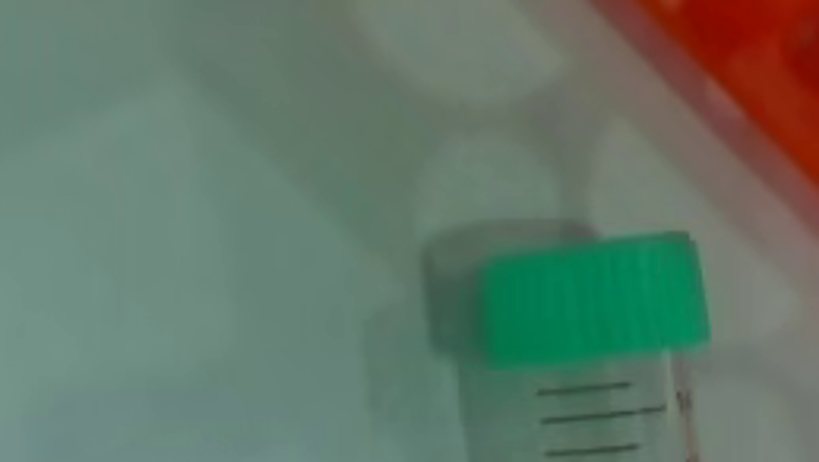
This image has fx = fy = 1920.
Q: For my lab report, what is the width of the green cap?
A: I'd say 1.1cm.
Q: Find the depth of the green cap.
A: Estimated at 18.6cm.
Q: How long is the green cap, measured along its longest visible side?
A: Around 2.1cm, longest side.
